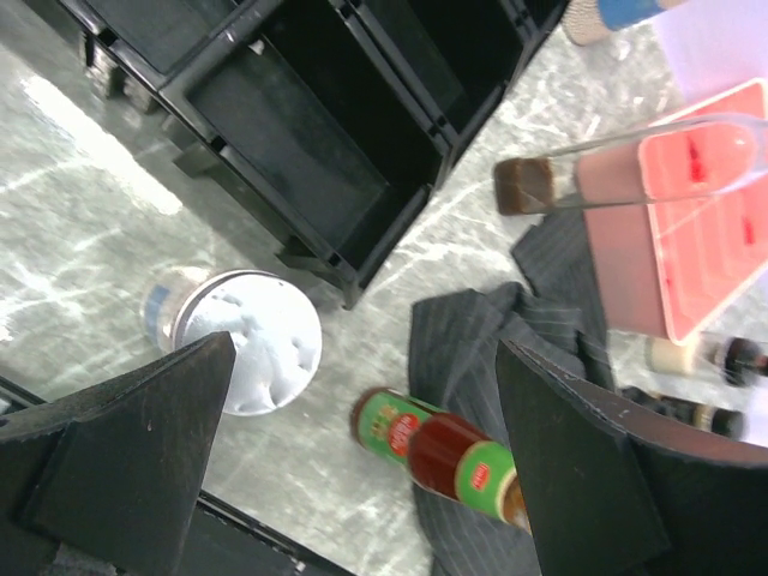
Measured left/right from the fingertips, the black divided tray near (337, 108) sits 0.030 metres to the left.
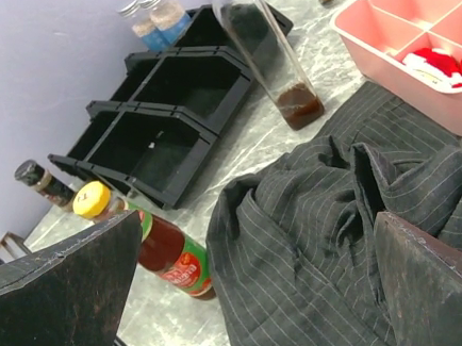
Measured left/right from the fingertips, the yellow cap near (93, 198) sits 0.150 metres to the left.
